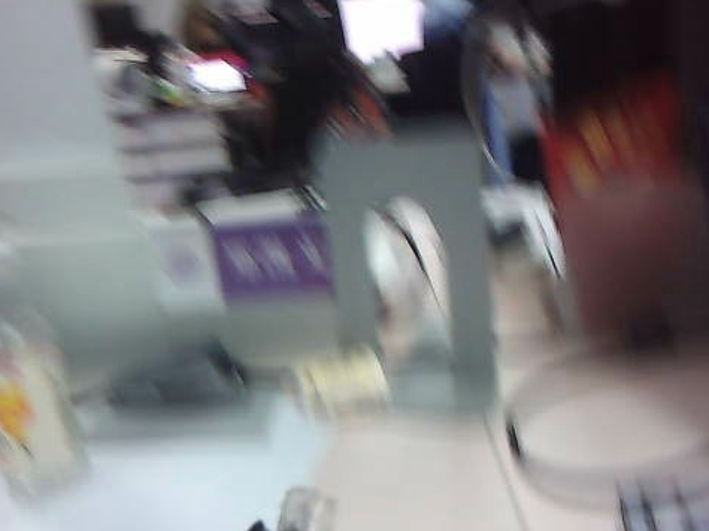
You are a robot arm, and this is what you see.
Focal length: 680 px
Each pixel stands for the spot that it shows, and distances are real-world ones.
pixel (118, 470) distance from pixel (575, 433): 39.4 centimetres
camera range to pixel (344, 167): 59.2 centimetres
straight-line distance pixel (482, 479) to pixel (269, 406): 22.4 centimetres
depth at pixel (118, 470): 58.4 centimetres
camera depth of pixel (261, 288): 65.1 centimetres
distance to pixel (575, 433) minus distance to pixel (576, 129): -13.2 centimetres
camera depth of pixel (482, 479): 53.7 centimetres
